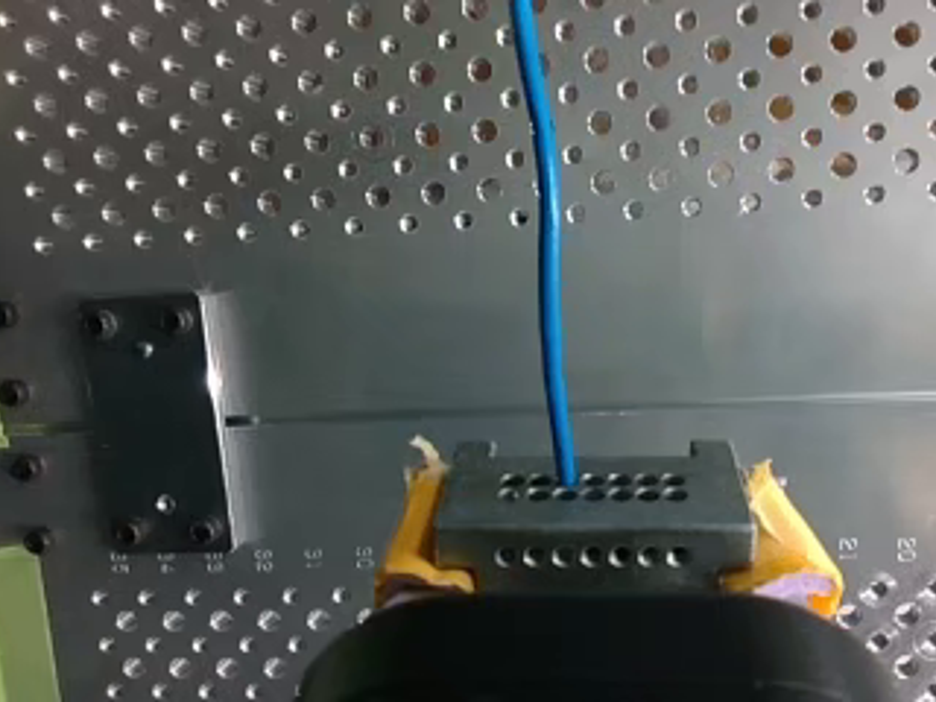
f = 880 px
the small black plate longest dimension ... 10 cm
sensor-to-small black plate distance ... 33 cm
